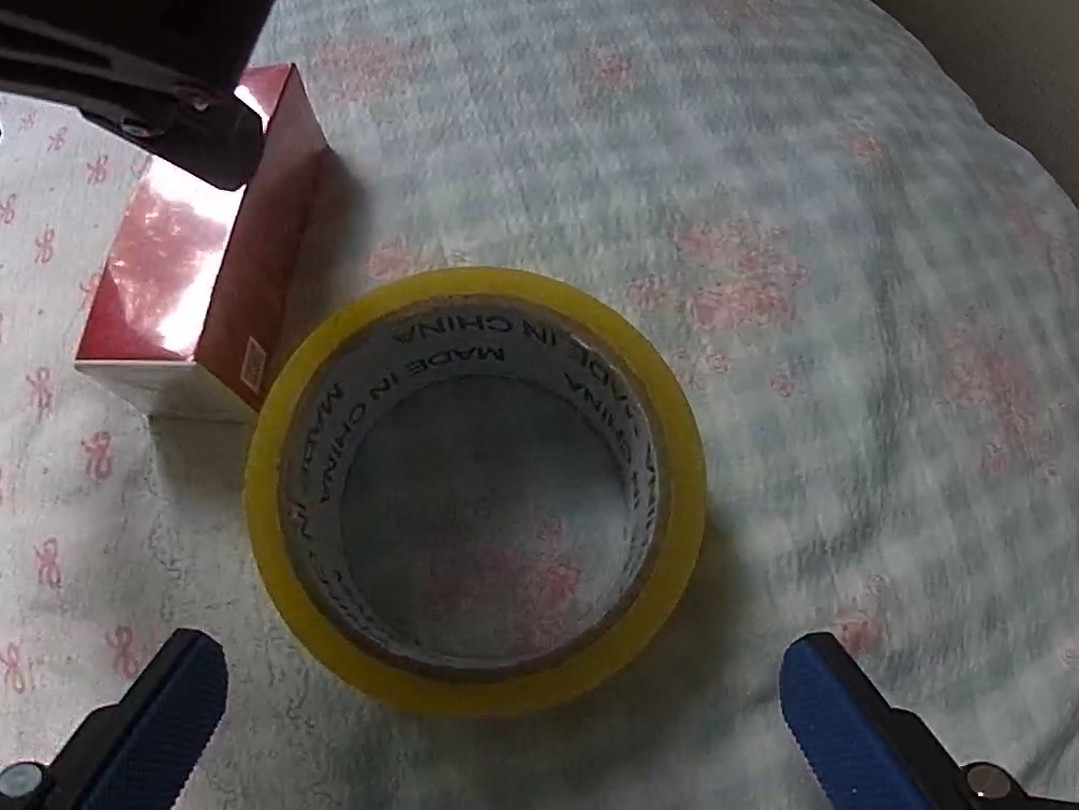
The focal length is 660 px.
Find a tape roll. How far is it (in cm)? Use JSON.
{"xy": [429, 330], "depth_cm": 14.7}
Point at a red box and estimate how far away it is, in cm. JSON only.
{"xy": [190, 296], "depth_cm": 14.5}
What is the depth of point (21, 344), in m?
0.18
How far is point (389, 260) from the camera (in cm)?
18.6
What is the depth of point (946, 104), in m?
0.21
